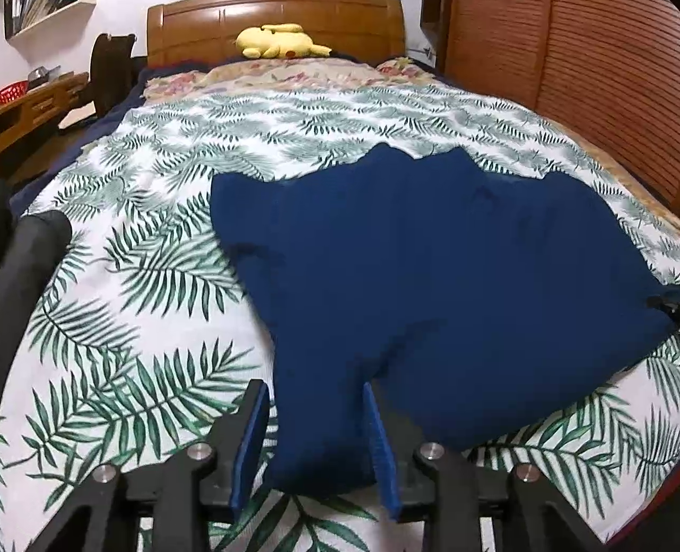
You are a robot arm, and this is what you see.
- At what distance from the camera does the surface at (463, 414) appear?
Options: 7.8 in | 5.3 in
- 5.3 in
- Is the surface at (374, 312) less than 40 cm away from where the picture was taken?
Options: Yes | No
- Yes
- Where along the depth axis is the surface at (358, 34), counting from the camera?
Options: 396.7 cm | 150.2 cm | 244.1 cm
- 150.2 cm
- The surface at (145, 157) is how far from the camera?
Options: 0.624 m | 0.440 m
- 0.440 m
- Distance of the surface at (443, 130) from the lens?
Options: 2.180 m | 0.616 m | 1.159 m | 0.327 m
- 0.616 m
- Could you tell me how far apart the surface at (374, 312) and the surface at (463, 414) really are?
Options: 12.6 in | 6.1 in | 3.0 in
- 3.0 in
